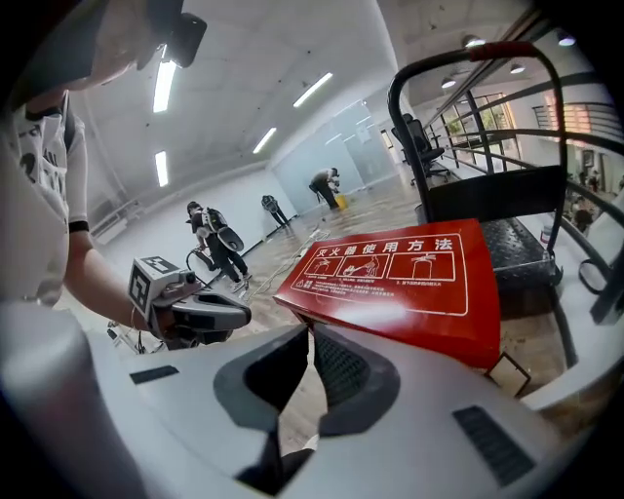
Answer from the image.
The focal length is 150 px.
Q1. How far is the box at (400, 274) from where the picture was taken?
A1. About 0.172 meters.

Q2. Which is at a greater distance from the camera, the spot at (227, 177) or the spot at (326, 289)?
A2. The spot at (227, 177).

Q3. How far back from the lens is the spot at (261, 157)?
A3. About 5.005 meters.

Q4. From where this photo was taken, how far away is the spot at (269, 323)?
A4. About 1.109 meters.

Q5. How much distance separates the camera from the spot at (268, 212)?
A5. About 5.562 meters.

